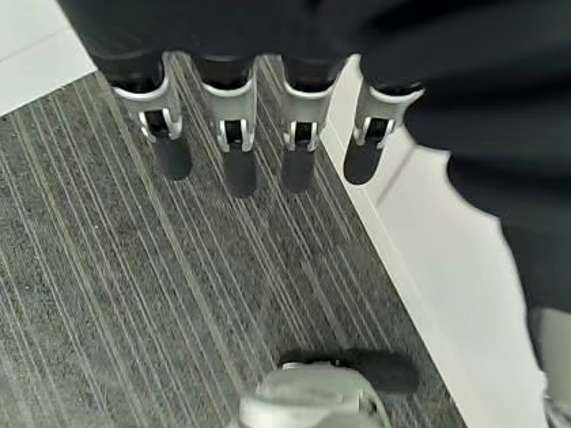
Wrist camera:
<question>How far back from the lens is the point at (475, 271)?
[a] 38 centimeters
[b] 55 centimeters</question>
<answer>a</answer>
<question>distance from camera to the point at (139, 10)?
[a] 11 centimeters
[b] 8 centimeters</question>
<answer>b</answer>
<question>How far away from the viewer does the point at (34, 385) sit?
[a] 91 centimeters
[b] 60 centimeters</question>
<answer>b</answer>
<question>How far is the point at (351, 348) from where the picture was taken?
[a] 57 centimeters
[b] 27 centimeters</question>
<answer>a</answer>
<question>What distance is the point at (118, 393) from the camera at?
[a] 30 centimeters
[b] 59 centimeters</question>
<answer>b</answer>
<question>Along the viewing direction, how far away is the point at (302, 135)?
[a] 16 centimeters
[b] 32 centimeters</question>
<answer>a</answer>
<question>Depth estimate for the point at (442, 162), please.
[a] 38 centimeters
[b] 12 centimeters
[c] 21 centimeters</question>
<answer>a</answer>
